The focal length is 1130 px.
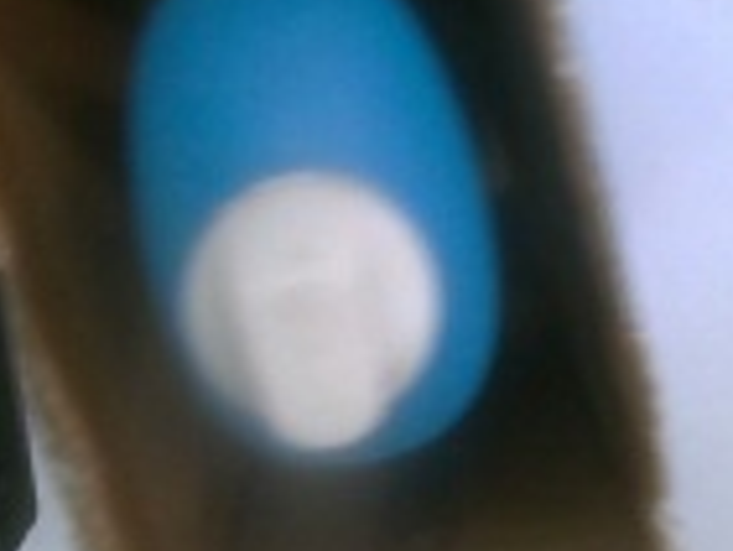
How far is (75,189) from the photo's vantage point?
223 millimetres

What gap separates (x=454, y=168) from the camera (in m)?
0.172

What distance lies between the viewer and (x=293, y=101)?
0.164 meters

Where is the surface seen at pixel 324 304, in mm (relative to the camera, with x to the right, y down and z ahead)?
(-5, 4, 146)

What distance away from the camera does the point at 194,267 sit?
0.154 m

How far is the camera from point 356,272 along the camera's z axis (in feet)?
0.479

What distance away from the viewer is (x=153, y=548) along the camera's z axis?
205mm

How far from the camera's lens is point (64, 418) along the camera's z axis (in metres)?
0.186

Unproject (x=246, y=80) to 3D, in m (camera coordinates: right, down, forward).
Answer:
(-0.017, -0.029, 0.167)

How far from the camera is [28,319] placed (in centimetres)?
18.1

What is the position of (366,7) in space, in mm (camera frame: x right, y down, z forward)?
(0, -41, 175)

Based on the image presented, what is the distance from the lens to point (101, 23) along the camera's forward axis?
0.919ft
